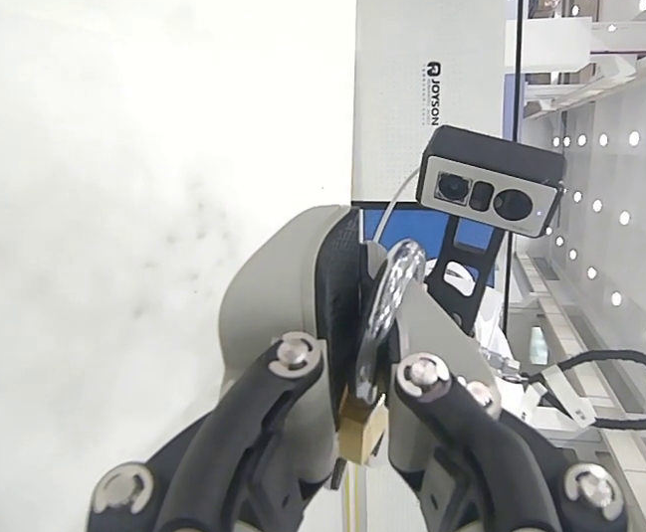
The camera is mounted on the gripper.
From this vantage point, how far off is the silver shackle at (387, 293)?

around 112 millimeters

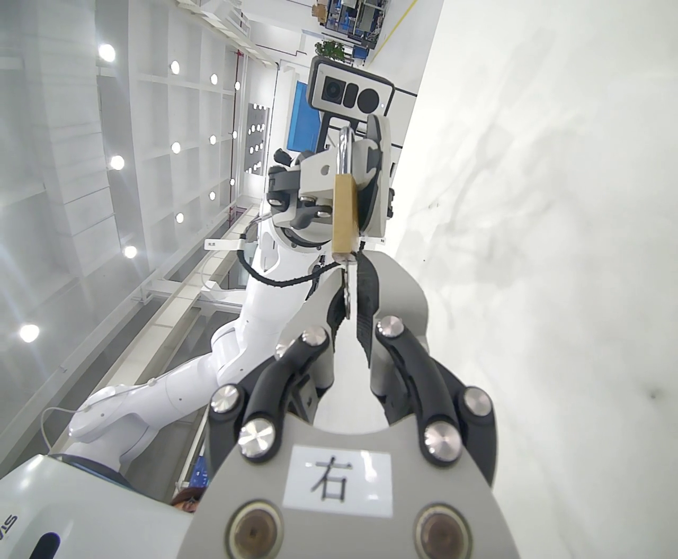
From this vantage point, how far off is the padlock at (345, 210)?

around 110 millimeters

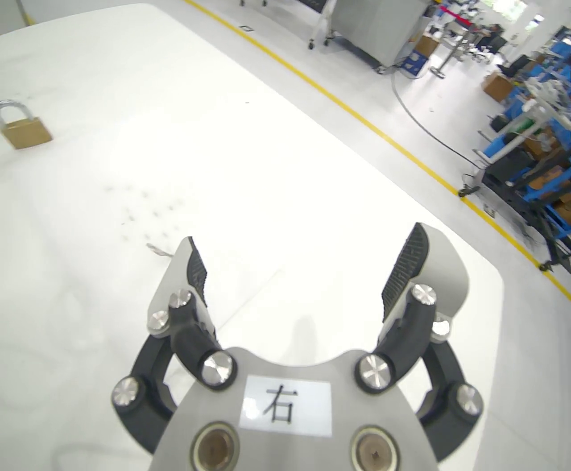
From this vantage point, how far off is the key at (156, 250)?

around 226 millimeters

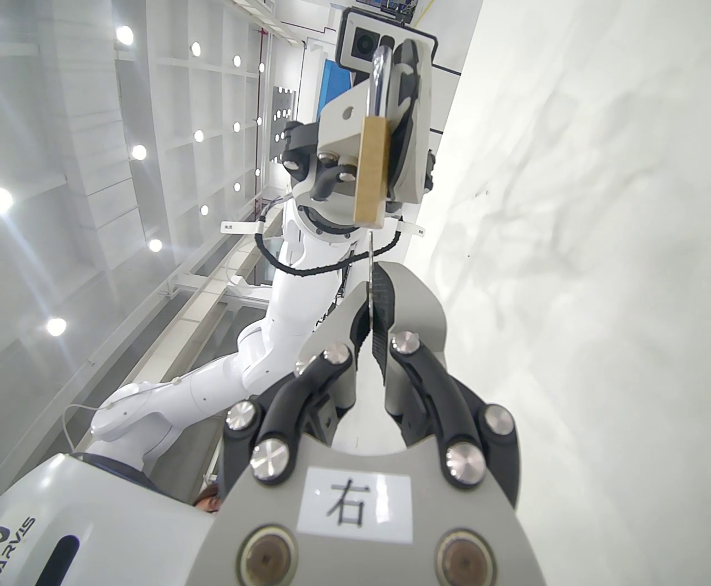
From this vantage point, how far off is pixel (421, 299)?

around 104 millimeters

